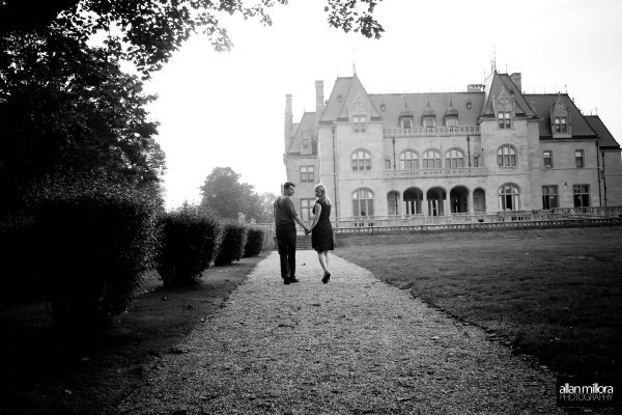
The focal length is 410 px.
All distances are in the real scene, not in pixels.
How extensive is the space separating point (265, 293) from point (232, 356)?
179 inches

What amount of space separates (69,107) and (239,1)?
11.4 metres

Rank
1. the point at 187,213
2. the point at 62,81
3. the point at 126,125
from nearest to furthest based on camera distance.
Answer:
the point at 187,213 → the point at 62,81 → the point at 126,125

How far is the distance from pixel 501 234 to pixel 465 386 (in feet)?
96.4

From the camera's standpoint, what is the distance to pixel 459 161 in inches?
1745

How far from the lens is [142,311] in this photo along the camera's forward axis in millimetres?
7082

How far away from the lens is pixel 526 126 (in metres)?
43.7

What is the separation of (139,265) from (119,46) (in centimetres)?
659

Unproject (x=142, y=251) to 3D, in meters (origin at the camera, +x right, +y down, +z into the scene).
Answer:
(-2.48, 0.65, 6.11)

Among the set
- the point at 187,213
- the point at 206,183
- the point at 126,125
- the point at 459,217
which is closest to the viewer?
the point at 187,213

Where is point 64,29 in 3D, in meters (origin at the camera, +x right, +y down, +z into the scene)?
(-5.58, -4.03, 9.41)

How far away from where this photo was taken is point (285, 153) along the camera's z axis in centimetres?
4862

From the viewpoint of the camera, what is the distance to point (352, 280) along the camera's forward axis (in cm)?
1072

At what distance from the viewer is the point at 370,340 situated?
5.12 meters

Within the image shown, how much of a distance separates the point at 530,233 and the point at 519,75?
29.1 meters

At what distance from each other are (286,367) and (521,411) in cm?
215

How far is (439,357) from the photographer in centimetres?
439

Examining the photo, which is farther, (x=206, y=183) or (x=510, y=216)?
(x=206, y=183)

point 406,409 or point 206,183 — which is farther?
point 206,183

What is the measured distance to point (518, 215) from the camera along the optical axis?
38281 millimetres

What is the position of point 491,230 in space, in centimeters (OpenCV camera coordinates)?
(1393, 180, 3195)

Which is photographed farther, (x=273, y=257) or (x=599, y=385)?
(x=273, y=257)

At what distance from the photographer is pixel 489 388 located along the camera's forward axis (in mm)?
3512
